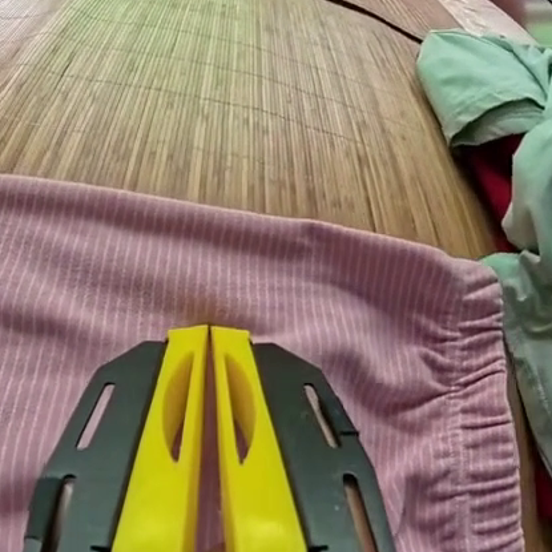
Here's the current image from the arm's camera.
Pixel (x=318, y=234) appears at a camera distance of 0.196 meters.
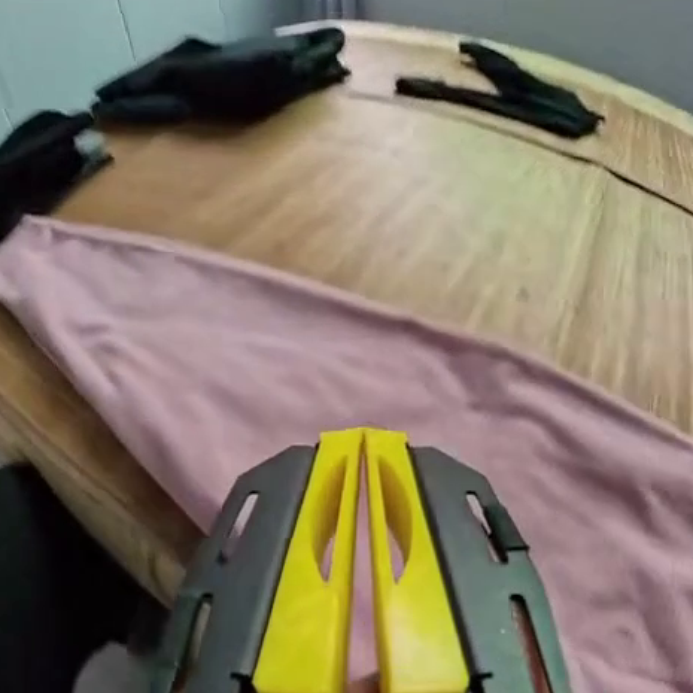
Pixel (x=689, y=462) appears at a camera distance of 0.233 meters.
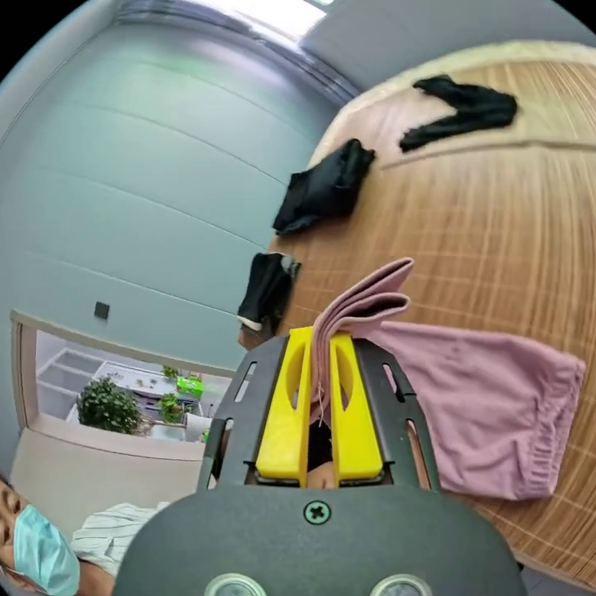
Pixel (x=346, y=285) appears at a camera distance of 0.594 meters.
